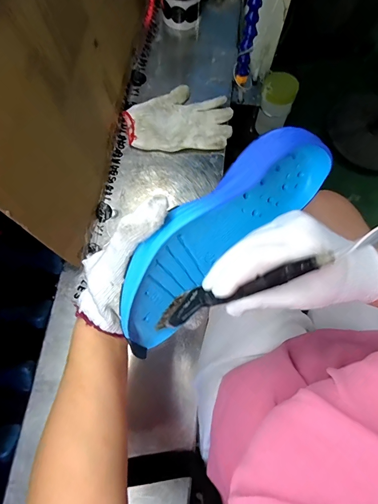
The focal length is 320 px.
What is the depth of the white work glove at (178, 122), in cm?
60.4
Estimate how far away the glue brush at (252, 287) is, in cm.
25.9
